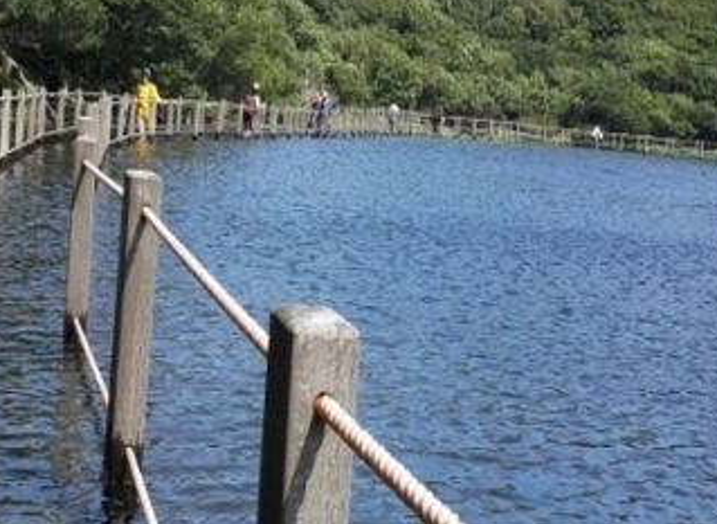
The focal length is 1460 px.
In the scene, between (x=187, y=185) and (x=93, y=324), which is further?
(x=187, y=185)

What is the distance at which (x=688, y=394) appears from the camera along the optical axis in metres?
10.8

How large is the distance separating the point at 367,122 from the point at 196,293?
53.1 metres

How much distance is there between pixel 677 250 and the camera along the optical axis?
73.4 ft

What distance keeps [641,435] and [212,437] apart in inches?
121

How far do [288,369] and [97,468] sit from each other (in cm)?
389

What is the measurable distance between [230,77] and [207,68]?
1.90 metres

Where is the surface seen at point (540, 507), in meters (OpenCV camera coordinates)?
(0.90, 1.22, 7.31)

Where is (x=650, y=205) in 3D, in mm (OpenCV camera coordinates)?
(6700, -1294, 33670)

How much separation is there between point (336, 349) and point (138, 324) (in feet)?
9.68

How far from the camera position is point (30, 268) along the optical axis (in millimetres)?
11771

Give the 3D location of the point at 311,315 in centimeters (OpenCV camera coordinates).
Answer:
(-9, 10, 280)

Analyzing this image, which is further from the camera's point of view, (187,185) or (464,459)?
(187,185)

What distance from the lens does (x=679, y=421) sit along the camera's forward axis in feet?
32.0

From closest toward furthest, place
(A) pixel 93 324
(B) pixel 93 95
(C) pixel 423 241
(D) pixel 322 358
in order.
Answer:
1. (D) pixel 322 358
2. (A) pixel 93 324
3. (C) pixel 423 241
4. (B) pixel 93 95

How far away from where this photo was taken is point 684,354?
12.6m

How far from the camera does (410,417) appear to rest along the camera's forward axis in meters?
8.81

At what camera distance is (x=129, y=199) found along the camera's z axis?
5.67 meters

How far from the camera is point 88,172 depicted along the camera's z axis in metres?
7.89

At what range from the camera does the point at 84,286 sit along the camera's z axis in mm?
8378

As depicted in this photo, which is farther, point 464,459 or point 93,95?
point 93,95

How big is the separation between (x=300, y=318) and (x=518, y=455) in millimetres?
5653

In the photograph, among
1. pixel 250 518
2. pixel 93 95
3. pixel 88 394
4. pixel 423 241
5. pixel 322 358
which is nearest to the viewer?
pixel 322 358
